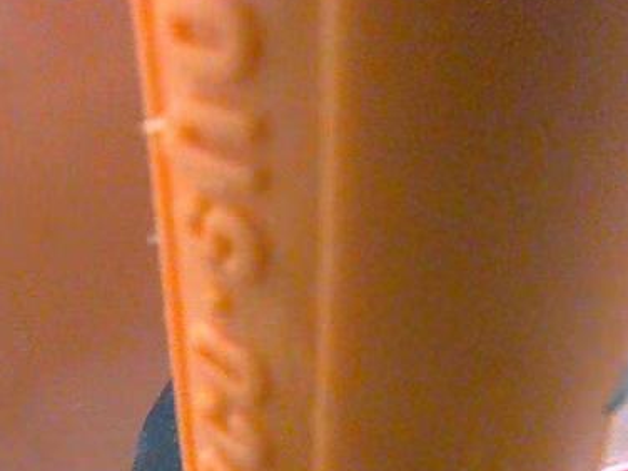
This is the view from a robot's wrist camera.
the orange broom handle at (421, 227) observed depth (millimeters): 53
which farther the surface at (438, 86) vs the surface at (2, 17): surface at (2, 17)
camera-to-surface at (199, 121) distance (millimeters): 57
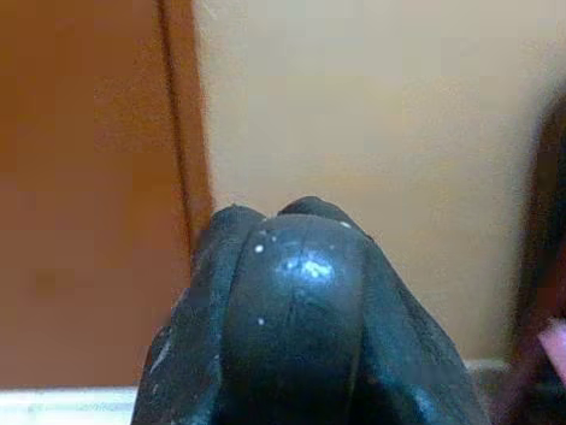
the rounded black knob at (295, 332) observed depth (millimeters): 57
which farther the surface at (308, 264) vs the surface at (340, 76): surface at (340, 76)
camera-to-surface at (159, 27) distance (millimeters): 538
